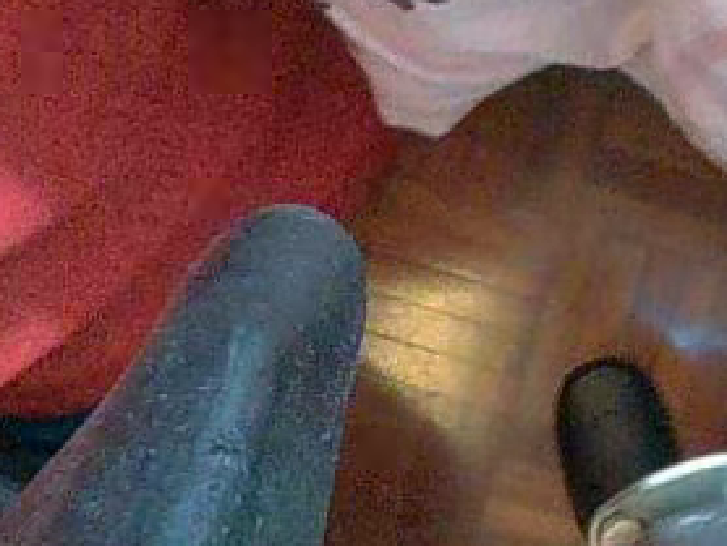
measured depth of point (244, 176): 466 mm
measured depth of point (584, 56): 344 mm
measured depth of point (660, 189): 626 mm
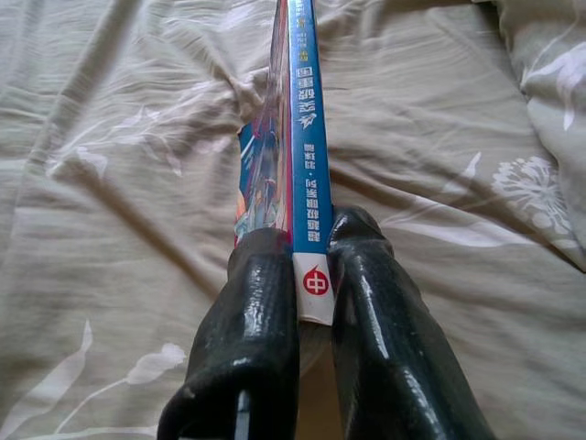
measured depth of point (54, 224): 267 mm
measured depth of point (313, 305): 77 mm
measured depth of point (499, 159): 242 mm
